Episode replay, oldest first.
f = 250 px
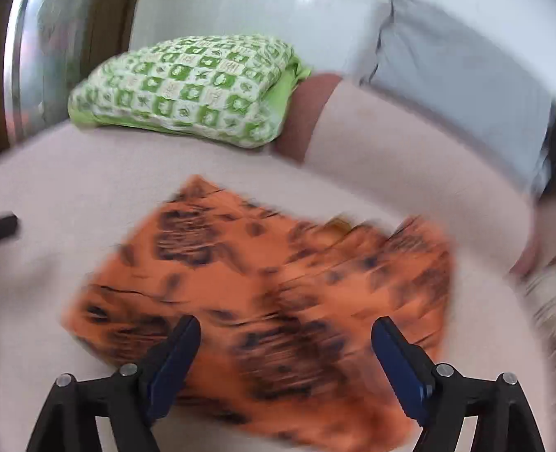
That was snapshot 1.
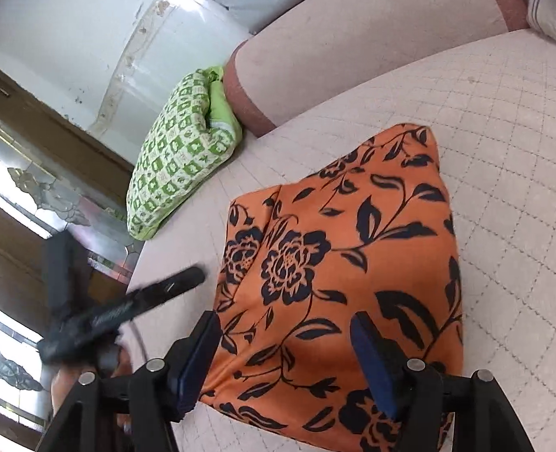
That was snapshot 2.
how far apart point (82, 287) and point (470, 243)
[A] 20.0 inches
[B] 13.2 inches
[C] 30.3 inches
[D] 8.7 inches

B

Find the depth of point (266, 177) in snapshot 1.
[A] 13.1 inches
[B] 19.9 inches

B

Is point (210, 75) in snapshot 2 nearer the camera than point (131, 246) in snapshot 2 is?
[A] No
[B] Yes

B

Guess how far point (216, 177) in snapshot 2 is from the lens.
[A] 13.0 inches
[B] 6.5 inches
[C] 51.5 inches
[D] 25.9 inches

D

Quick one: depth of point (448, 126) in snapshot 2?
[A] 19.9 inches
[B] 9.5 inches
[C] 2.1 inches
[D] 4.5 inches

B

